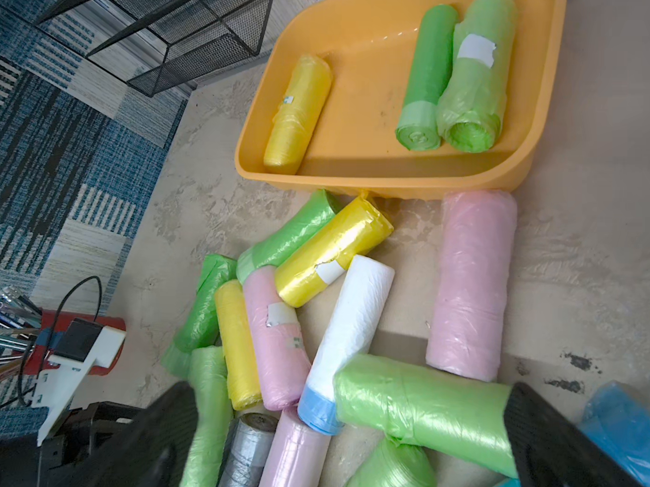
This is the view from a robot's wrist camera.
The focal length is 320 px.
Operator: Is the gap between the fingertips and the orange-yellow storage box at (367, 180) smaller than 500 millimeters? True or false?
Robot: true
